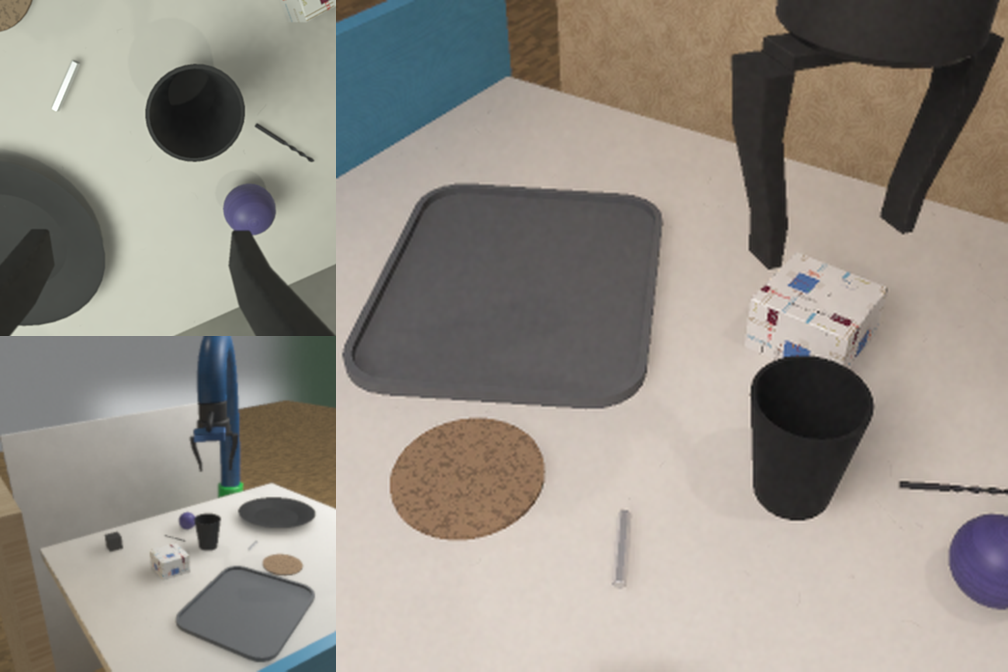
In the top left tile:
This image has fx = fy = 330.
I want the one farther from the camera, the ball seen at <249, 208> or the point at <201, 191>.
the point at <201, 191>

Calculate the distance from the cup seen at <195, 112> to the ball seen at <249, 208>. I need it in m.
0.103 m

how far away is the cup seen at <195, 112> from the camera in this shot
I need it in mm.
308 mm

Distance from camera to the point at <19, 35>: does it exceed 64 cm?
nope

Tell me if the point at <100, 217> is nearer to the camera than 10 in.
nope

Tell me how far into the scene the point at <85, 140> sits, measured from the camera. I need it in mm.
328 mm

